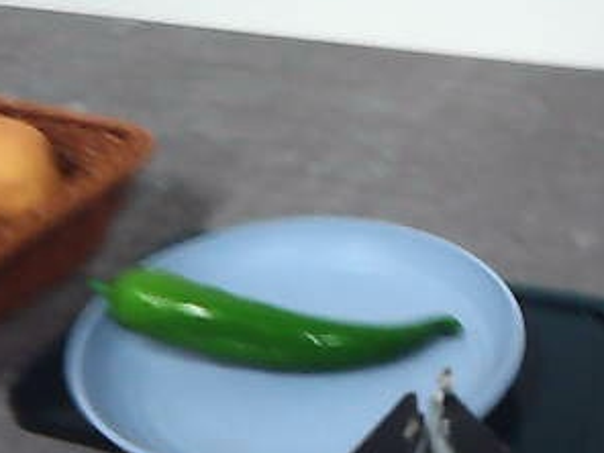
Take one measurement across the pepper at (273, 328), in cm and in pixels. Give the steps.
Real size ≈ 14.0 cm
Edges: (106, 301), (410, 351)
Apparent size = sqrt((410 - 106)^2 + (351 - 301)^2) = 308 px
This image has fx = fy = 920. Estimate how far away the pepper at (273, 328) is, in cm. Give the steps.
Distance = focal length * real size / apparent size = 920 * 14.0 / 308 = 41.8 cm
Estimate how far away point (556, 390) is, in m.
0.42
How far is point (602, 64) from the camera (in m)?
0.77
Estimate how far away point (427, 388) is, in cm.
41.6
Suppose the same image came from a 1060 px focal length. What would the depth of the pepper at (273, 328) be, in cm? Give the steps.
Distance = focal length * real size / apparent size = 1060 * 14.0 / 308 = 48.2 cm
